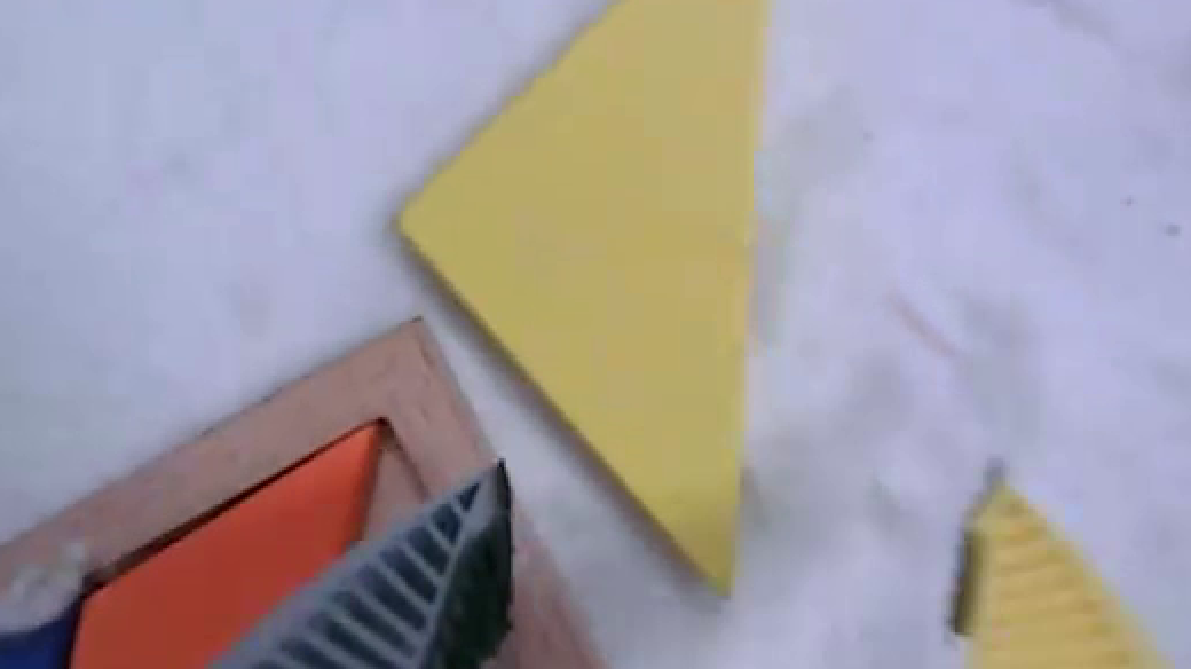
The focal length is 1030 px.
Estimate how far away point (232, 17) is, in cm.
14.8
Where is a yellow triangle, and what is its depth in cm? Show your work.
Position in the image: (587, 223)
Edges: (407, 207), (752, 229)
Apparent size = √((752 - 407)² + (229 - 207)²) = 346 px
Physical size ≈ 4.9 cm
Depth = focal length × physical size / apparent size = 1030 × 4.9 / 346 = 14.6 cm
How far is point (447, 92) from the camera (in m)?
0.147
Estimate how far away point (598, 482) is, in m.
0.150
